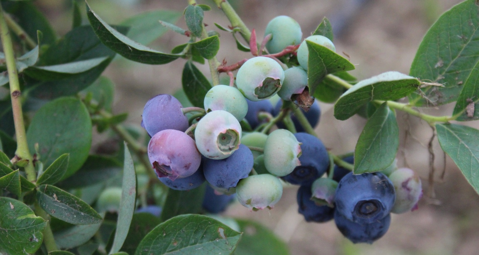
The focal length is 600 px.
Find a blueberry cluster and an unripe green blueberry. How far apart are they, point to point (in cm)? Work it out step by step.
Blueberry cluster: at (274, 150), depth: about 15.5 cm
Unripe green blueberry: at (281, 152), depth: about 15.5 cm
Gap across the image: about 0.2 cm
Depth gap = 15.5 - 15.5 = 0.0 cm
Distance = sqrt(gap across the image^2 + depth gap^2) = sqrt(0.2^2 + 0.0^2) = 0.2 cm
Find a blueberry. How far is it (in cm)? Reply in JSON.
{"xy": [365, 197], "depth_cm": 16.4}
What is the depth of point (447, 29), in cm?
17.6
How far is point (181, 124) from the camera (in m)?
0.154
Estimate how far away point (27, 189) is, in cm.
16.4
